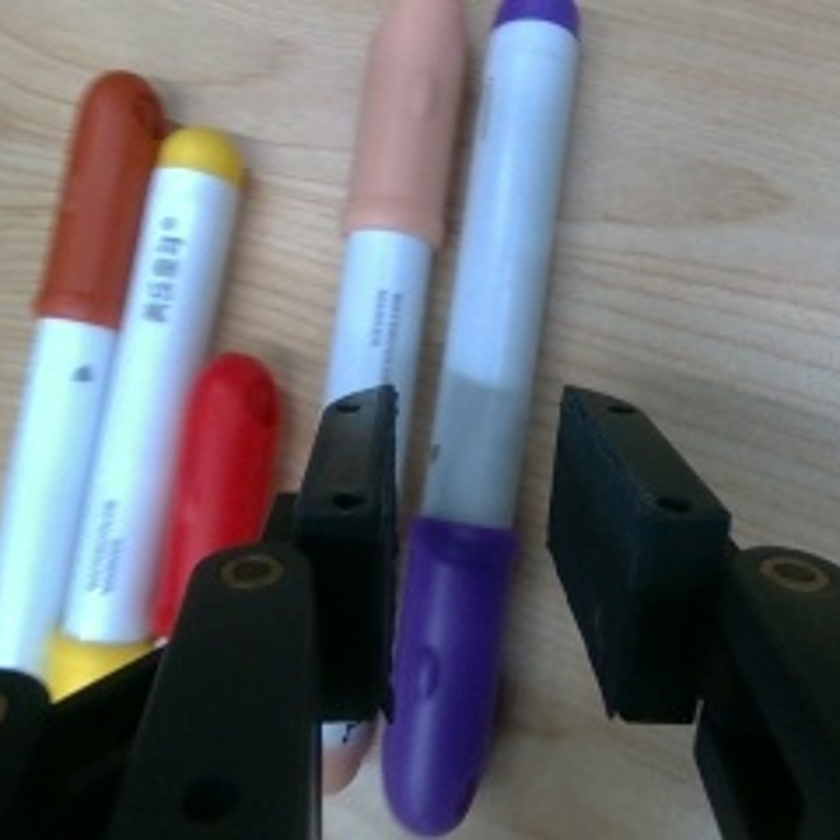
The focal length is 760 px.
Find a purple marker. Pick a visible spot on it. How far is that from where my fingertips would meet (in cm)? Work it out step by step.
Where the fingertips would meet: at (461, 463), depth: about 11.2 cm
Purple marker: at (495, 351), depth: about 11.9 cm
Ahead = object depth - fingertip depth = 11.9 - 11.2 = 0.7 cm
Right of the fingertips: about 0.6 cm
Down from the fingertips: about -1.7 cm
Total distance = sqrt(ahead^2 + right^2 + down^2) = sqrt(0.7^2 + 0.6^2 + (-1.7)^2) = 1.9 cm
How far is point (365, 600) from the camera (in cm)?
7.5
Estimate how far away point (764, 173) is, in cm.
12.5
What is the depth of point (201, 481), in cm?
12.4
